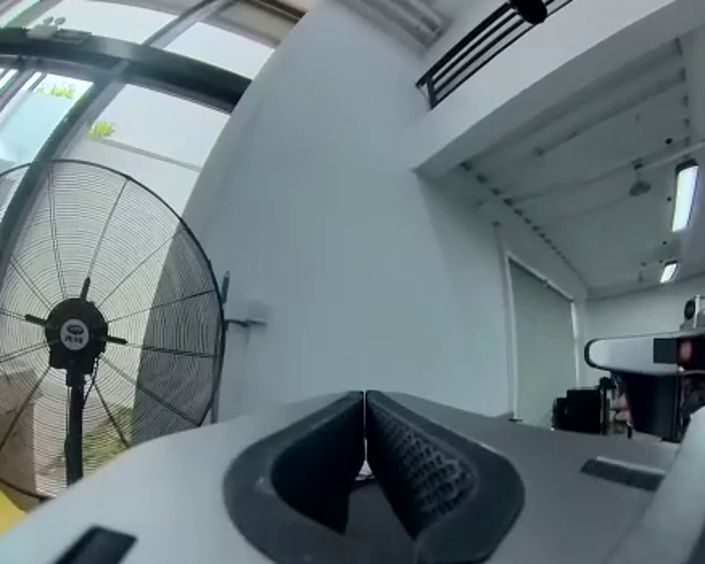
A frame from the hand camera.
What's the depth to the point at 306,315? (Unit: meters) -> 1.06 meters.
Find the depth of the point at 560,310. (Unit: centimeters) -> 382 centimeters.
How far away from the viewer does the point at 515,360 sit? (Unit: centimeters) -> 207 centimeters.
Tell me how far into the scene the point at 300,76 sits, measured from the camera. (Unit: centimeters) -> 134 centimeters.
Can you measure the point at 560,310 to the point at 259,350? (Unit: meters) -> 5.26 meters.
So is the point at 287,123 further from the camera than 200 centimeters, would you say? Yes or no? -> No.
